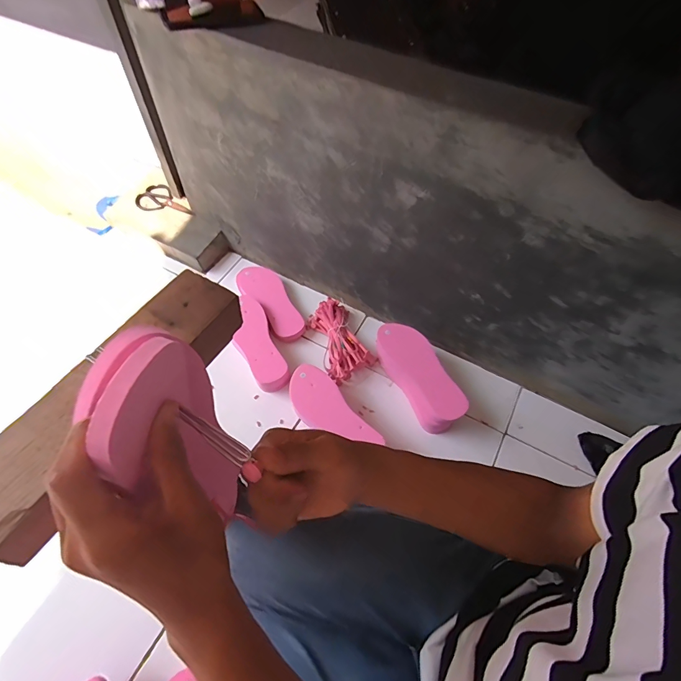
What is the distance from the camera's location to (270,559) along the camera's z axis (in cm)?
41.3

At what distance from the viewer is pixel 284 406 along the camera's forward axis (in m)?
0.85

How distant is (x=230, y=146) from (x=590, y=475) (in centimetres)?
97.2

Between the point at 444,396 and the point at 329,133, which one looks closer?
the point at 329,133

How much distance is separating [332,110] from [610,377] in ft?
2.27

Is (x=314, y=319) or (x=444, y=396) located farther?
(x=314, y=319)

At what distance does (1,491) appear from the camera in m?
0.23

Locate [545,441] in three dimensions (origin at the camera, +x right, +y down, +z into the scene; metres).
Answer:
(0.420, 0.207, 0.807)

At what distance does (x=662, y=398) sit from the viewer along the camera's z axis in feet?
2.33

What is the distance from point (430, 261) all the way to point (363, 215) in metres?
0.16

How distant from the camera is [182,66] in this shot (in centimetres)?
72.3

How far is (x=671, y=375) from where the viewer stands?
667 millimetres

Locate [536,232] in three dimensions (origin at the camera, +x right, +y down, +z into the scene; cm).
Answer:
(30.3, -16.8, 61.0)

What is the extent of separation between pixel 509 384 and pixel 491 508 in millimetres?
564

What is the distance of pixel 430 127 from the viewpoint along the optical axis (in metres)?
0.58

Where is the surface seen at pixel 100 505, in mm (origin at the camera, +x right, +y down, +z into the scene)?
(-117, 80, 192)

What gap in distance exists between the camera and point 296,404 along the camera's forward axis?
80.6cm

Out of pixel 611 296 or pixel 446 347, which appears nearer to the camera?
pixel 611 296

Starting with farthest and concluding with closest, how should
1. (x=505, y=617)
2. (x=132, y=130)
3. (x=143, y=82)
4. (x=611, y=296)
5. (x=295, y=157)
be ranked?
(x=132, y=130) > (x=143, y=82) > (x=295, y=157) > (x=611, y=296) > (x=505, y=617)

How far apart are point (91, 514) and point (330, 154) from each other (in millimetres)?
673

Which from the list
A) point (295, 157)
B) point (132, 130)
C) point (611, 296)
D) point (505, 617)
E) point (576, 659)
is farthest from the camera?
point (132, 130)

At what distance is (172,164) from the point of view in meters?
0.98

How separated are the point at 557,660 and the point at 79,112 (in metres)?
2.06
